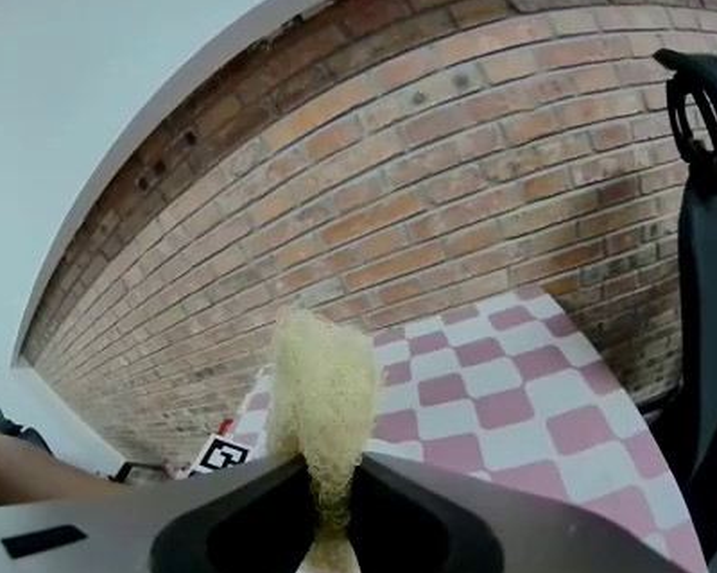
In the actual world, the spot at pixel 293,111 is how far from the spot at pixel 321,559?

roughly 62.6 centimetres

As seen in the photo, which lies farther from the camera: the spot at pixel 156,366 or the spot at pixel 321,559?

the spot at pixel 156,366

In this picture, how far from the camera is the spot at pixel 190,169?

roughly 54.7 centimetres

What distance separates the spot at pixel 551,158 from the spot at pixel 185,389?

roughly 137.6 centimetres

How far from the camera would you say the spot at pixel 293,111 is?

roughly 48.6 centimetres

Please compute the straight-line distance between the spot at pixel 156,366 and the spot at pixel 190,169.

roughly 81.8 centimetres

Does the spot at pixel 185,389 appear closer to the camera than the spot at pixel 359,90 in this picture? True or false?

false

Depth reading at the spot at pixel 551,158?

roughly 47.1 centimetres

